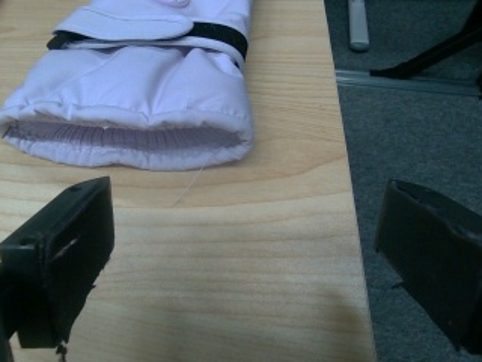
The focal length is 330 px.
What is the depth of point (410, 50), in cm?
127.7
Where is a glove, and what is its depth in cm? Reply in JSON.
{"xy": [128, 98], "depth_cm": 13.0}
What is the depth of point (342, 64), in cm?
122.6
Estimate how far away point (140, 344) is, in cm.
10.6
